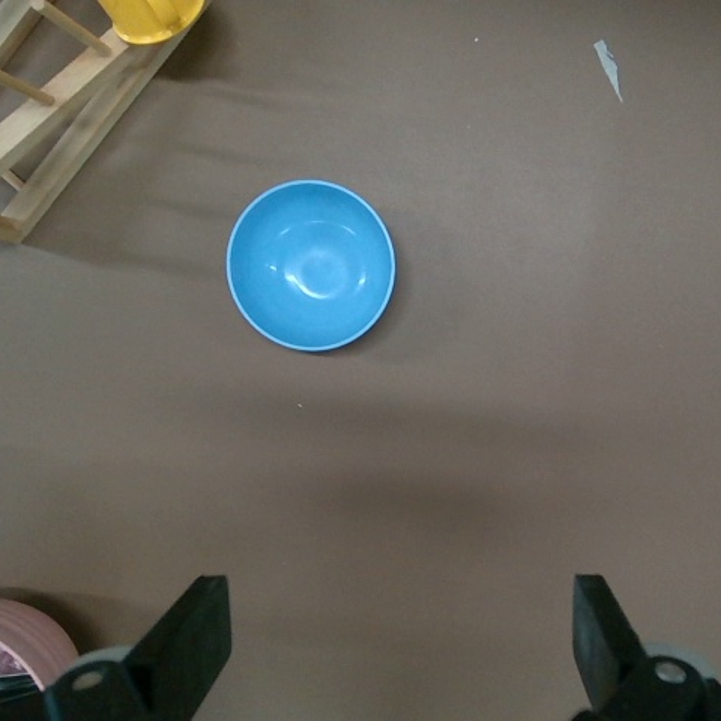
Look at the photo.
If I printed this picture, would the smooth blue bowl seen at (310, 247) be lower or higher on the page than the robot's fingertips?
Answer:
higher
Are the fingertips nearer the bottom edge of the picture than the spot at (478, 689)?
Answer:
no
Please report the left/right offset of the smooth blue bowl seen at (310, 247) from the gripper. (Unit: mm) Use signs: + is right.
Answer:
-101
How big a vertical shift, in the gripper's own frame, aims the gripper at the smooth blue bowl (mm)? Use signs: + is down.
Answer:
-135
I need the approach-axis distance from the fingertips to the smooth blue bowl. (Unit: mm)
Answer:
344
